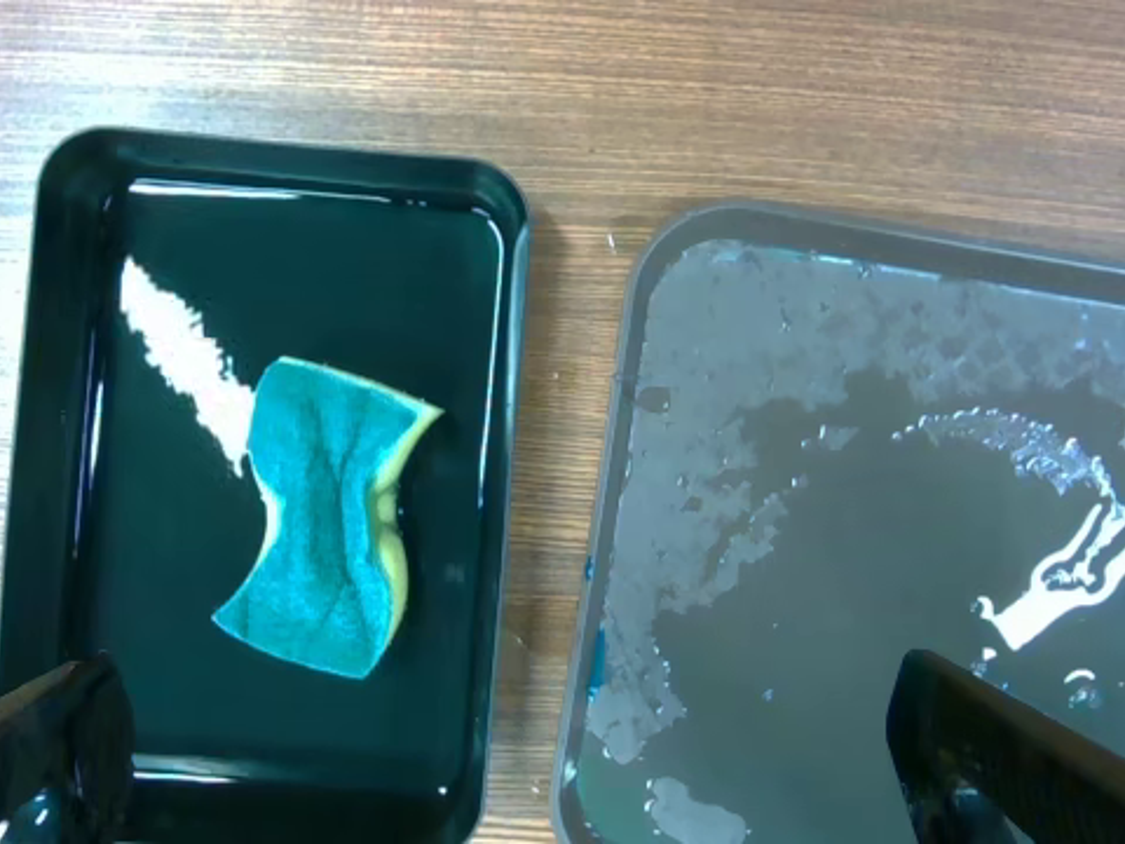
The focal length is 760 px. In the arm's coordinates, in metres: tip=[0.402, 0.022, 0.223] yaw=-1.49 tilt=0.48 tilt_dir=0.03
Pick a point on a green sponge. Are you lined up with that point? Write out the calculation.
Green sponge: pixel (315, 608)
Where the gripper would land: (495, 517)
Gap right in the picture ≈ -0.070 m
Gap up in the picture ≈ -0.032 m
Picture right, in the arm's axes = (cos(yaw), sin(yaw)) = (cos(-1.49), sin(-1.49)) = (0.081, -0.997)
Picture up, in the arm's axes = (-sin(yaw), cos(yaw)) = (0.997, 0.081)
Move = gap right · picture right + gap up · picture up = -0.070 · (0.081, -0.997) + (-0.032) · (0.997, 0.081) = (-0.038, 0.067) m
New position = tip + move = (0.402, 0.022) + (-0.038, 0.067) = (0.364, 0.089) m
Distance to move = √((-0.038)² + 0.067²) = 0.077 m
Lined up (within 0.02 m)? 0.077 ≥ 0.02, so no
